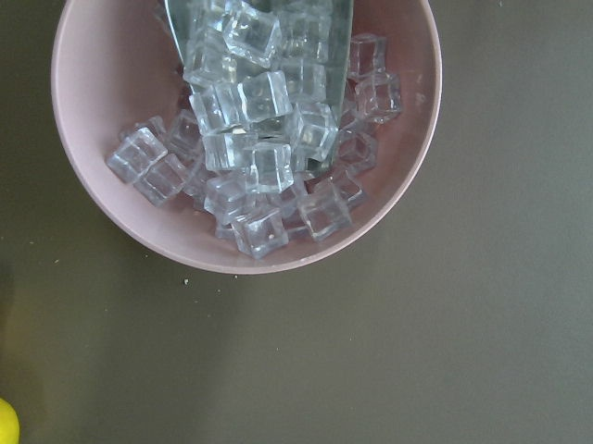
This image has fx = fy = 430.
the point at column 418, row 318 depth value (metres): 0.31
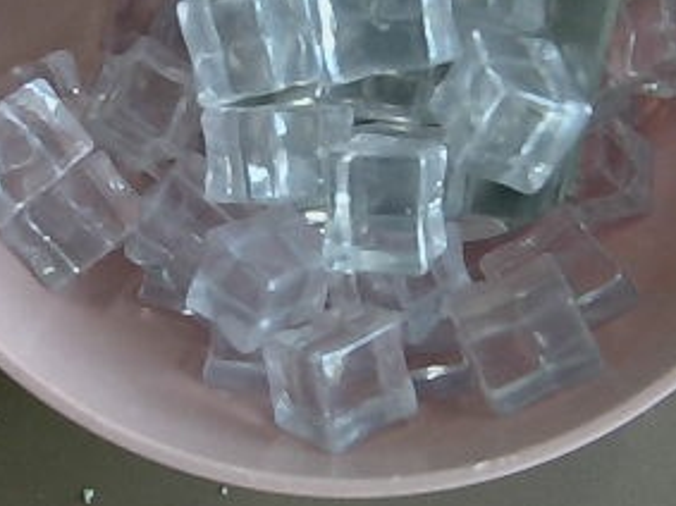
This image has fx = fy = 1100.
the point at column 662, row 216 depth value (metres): 0.26
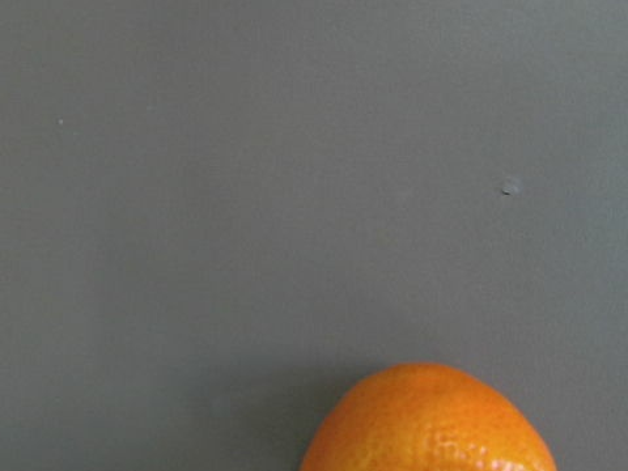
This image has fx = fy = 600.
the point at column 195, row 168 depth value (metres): 0.21
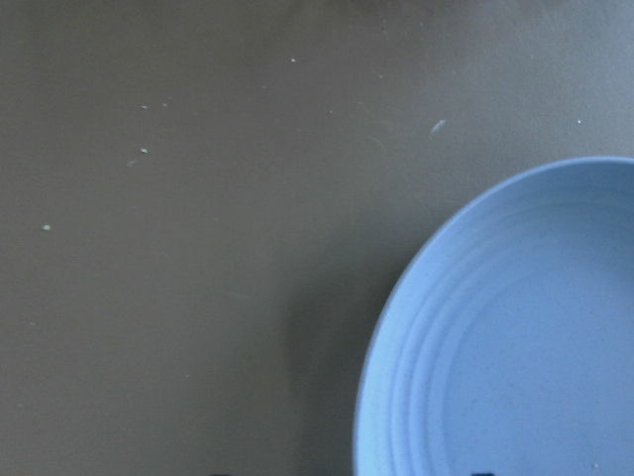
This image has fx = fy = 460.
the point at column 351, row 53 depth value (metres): 0.24
